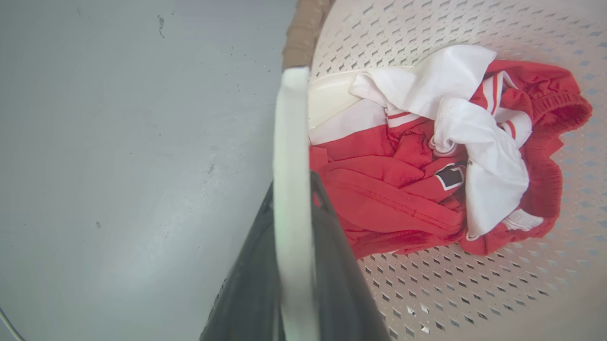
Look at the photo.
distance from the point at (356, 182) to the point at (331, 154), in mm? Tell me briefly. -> 47 millimeters
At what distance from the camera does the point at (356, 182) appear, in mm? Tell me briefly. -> Somewhere near 218 millimeters.
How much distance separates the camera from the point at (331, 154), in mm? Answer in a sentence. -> The point at (331, 154) sits about 251 millimeters away.
